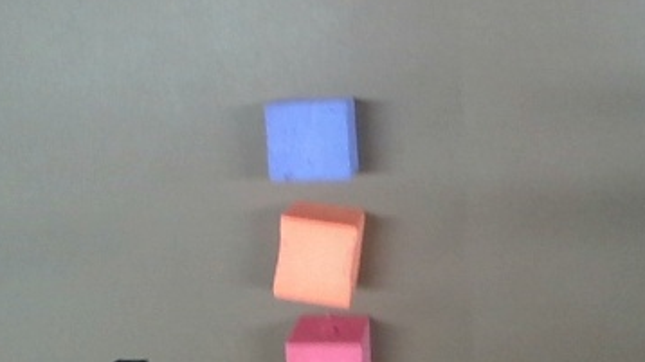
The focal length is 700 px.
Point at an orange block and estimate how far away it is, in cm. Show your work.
Location: (317, 265)
Edges: (313, 302), (324, 206)
Size in pixels = sqrt((324 - 313)**2 + (302 - 206)**2) = 97 px
True size ~ 7.6 cm
Depth = focal length * true size / size in pixels = 700 * 7.6 / 97 = 54.8 cm
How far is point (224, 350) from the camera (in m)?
0.607
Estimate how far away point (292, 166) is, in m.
0.520
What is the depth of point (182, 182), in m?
0.589
